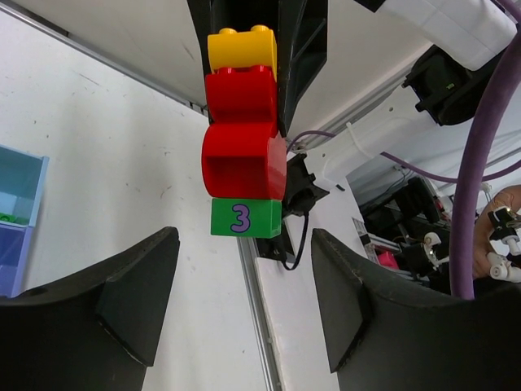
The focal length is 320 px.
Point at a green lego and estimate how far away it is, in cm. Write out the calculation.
Location: (236, 217)
Edges: (212, 217), (281, 219)
Apparent size = √((281 − 212)² + (219 − 217)²) = 69 px
True size ≈ 3.5 cm
Distance = focal length × true size ÷ apparent size = 320 × 3.5 ÷ 69 = 16.2 cm
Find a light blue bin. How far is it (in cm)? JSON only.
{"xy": [22, 170], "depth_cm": 29.9}
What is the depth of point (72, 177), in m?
0.385
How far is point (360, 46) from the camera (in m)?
0.710
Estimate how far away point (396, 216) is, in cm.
217.3
